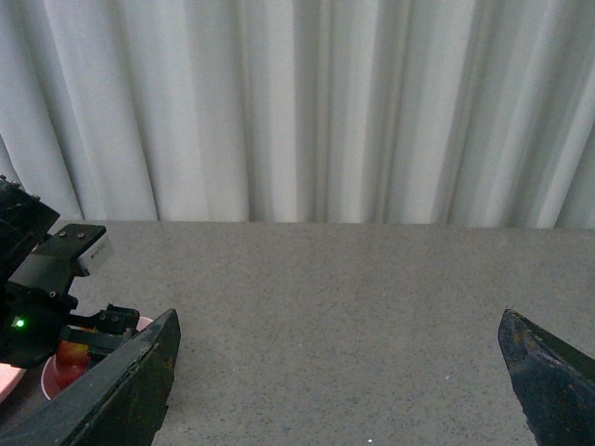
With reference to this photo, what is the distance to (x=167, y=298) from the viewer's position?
54.3 centimetres

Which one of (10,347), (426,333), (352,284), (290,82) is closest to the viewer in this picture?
(10,347)

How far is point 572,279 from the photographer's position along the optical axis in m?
0.583

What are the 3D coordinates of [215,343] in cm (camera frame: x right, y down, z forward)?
(-9.9, 14.7, 46.9)

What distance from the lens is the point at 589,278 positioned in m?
0.585

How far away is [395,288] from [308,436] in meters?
0.262

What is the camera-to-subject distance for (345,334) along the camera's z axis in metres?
0.482

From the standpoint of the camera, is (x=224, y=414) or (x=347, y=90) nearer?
(x=224, y=414)

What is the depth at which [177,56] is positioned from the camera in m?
0.591

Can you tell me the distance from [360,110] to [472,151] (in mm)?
227

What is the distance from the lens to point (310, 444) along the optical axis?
359mm

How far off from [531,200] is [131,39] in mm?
747

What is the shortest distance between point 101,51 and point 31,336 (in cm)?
46.7

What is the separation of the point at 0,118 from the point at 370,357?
0.672 metres

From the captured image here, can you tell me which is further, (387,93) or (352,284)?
(387,93)

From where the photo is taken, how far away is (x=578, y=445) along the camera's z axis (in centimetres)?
7.4

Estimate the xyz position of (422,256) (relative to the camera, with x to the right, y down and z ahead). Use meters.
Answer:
(0.204, 0.055, 0.635)

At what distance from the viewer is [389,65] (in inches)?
24.78

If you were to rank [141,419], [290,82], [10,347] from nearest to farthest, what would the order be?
[141,419] < [10,347] < [290,82]

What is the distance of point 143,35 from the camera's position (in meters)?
0.592

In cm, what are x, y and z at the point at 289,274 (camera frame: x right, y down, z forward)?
(-1.3, 7.8, 59.3)

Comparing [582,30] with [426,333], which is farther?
[582,30]

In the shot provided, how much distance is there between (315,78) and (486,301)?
1.414ft
